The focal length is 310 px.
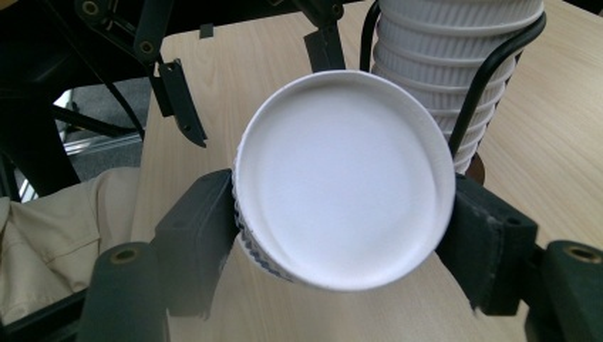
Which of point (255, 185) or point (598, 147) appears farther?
point (598, 147)

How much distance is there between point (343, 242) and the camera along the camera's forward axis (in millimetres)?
76

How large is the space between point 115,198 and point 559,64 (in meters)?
0.52

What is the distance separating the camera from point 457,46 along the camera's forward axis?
0.14 meters

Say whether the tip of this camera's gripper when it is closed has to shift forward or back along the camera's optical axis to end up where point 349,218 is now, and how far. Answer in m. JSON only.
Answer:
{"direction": "back", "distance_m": 0.035}

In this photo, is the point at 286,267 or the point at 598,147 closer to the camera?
the point at 286,267

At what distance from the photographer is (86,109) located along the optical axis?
1.52m

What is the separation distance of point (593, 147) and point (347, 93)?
0.30 m

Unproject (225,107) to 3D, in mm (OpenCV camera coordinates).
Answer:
(-83, -69, 339)

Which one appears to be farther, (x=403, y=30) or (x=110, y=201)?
(x=110, y=201)

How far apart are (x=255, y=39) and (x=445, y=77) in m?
0.35

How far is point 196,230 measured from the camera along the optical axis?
0.07 m

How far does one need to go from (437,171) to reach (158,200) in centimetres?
23.6

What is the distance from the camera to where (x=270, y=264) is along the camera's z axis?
0.08m

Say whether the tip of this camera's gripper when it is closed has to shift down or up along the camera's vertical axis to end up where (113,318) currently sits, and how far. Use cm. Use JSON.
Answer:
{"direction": "down", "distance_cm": 1.7}

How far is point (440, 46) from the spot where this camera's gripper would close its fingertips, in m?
0.09

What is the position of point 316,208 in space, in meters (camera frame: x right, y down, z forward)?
(0.004, 0.010, 0.077)

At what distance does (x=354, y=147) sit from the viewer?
8.0 cm

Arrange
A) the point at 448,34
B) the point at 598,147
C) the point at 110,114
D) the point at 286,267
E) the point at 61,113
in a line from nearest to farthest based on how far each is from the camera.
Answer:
the point at 286,267 < the point at 448,34 < the point at 598,147 < the point at 61,113 < the point at 110,114

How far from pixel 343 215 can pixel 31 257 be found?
1.085ft

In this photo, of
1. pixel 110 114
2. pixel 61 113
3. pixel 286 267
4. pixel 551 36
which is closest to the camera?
pixel 286 267

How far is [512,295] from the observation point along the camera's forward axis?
0.07 meters

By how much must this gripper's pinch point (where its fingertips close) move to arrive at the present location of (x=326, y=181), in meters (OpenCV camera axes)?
(-0.002, -0.004, -0.034)

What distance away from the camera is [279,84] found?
0.36 m

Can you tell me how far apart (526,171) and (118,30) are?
29.3 cm

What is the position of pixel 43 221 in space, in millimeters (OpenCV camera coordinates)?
(-266, 53, 317)

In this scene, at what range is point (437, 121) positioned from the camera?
17.4 cm
